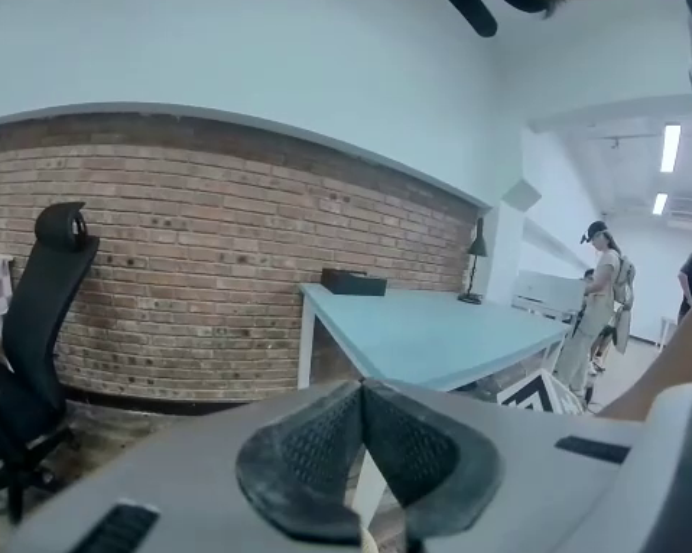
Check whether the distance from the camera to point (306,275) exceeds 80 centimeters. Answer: Yes.
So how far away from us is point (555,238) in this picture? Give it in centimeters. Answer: 193.8 centimeters.
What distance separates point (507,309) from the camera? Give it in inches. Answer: 42.4 inches.
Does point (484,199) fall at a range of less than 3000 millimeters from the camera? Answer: Yes.
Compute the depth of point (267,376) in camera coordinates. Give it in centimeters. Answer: 106.7 centimeters.
